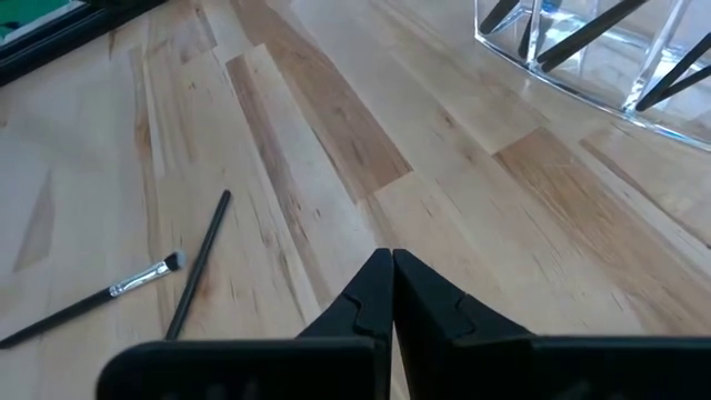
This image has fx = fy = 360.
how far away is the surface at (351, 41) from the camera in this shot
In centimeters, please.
About 32.3cm.
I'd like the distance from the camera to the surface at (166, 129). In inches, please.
About 12.9in.
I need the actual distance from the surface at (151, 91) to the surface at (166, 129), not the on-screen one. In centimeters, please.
About 7.4cm.
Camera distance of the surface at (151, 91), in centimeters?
About 36.9cm.
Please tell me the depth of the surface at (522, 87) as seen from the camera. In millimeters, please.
About 242mm.
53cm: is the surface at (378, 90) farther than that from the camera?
No.
